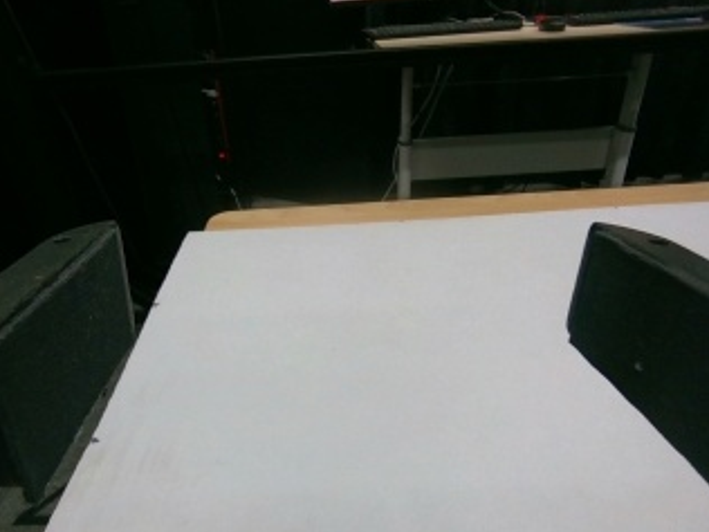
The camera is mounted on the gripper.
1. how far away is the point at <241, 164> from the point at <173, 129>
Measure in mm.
801 millimeters
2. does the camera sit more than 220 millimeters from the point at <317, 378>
yes
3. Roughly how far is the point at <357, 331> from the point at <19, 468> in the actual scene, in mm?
268 millimeters
